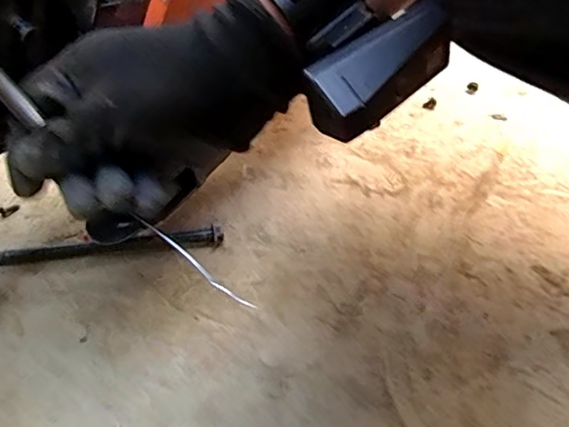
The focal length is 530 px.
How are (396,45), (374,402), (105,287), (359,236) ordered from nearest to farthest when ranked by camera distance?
(396,45), (374,402), (105,287), (359,236)

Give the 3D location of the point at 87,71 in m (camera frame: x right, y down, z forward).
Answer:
(-0.093, -0.067, 0.245)

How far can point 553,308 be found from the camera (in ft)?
1.318

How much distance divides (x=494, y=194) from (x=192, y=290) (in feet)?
1.023

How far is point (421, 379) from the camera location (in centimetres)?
33.9

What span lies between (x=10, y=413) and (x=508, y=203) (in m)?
0.439

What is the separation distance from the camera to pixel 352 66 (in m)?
0.226

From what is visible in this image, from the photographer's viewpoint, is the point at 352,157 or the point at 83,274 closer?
the point at 83,274

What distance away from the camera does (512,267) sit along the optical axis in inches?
17.11

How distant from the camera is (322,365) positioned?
337 mm

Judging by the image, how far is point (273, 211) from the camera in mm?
457

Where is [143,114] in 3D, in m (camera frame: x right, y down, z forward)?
(-0.063, -0.044, 0.232)

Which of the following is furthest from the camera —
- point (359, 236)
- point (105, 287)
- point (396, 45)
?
point (359, 236)

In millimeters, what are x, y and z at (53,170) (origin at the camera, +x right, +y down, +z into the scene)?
(-115, -21, 256)

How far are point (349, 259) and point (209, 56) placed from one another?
23.2 cm

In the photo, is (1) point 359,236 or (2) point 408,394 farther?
(1) point 359,236

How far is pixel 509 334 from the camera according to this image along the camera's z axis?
1.242 ft

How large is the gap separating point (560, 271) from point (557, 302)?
0.039 metres

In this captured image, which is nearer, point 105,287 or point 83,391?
point 83,391

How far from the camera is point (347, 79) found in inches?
8.83

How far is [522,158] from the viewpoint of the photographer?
574mm

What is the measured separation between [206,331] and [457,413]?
163mm

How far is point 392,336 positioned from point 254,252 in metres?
0.122
